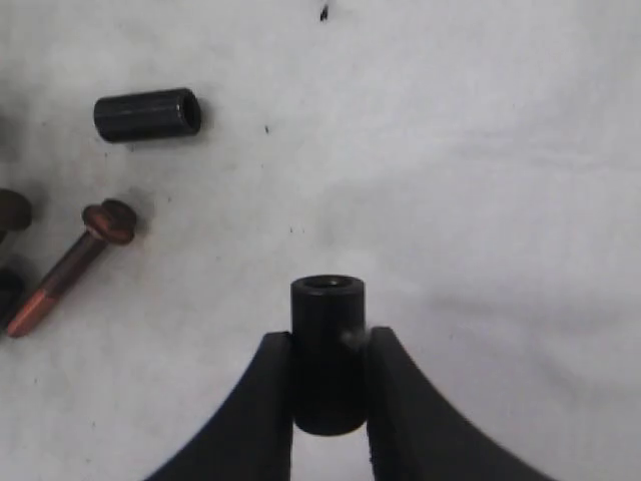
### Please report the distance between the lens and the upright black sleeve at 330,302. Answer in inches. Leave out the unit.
4.2

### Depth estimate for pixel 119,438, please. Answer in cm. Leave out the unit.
19.7

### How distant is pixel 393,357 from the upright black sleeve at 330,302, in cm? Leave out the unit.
1.7

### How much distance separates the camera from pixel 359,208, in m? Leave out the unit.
0.177

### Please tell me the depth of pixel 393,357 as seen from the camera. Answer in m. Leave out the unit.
0.100

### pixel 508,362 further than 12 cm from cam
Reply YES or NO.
YES

